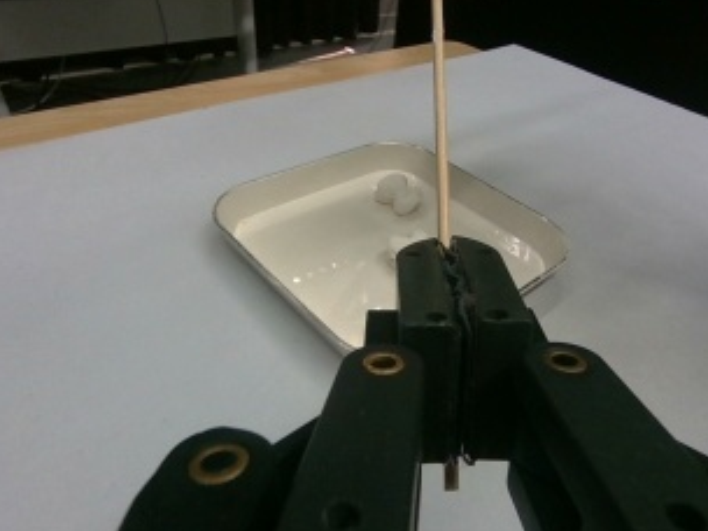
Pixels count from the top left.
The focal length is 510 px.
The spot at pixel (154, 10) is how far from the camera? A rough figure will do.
~62 inches

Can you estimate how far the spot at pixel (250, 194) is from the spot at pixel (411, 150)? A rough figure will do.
~4 inches

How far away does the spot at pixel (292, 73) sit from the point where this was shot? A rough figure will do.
~21 inches

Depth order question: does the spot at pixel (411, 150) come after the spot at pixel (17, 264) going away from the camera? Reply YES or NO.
YES

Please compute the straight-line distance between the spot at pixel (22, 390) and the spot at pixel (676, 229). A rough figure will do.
~14 inches

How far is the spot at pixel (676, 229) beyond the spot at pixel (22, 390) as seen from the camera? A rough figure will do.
~4 inches

